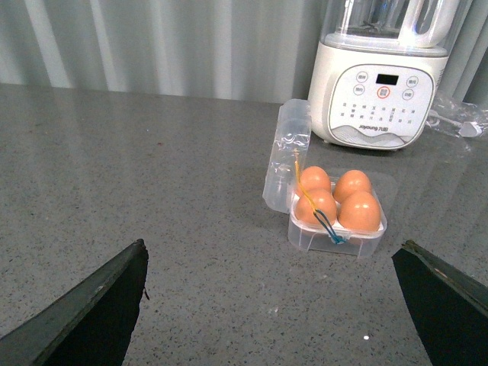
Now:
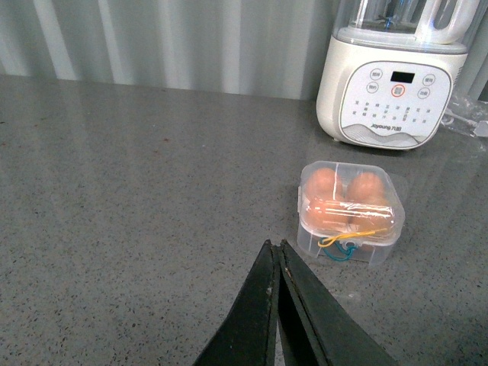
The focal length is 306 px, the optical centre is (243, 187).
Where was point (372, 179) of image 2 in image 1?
[359, 176]
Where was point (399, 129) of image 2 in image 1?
[386, 129]
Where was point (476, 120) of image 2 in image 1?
[461, 121]
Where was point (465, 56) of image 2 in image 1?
[446, 58]
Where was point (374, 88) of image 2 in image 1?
[361, 90]
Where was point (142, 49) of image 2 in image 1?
[136, 56]
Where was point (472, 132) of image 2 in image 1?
[457, 133]
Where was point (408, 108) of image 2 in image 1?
[393, 109]
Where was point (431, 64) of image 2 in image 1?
[414, 66]
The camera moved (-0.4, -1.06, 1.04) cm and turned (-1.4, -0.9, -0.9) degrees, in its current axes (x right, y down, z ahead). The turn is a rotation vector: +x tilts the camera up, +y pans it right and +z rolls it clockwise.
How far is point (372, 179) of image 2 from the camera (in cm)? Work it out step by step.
In image 1: (359, 176)
Lens distortion: small
Corrected for the turn = (359, 176) rotated by (1.4, 0.9, 0.9) degrees = (365, 170)
Parallax in y = 170 - 179 = -9 px, too small to triangulate
Estimated depth: about 33.0 cm
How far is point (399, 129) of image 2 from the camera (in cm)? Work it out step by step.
In image 1: (386, 129)
Lens distortion: small
Corrected for the turn = (386, 129) rotated by (1.4, 0.9, 0.9) degrees = (394, 123)
Parallax in y = 123 - 129 = -6 px, too small to triangulate
Estimated depth: about 48.3 cm
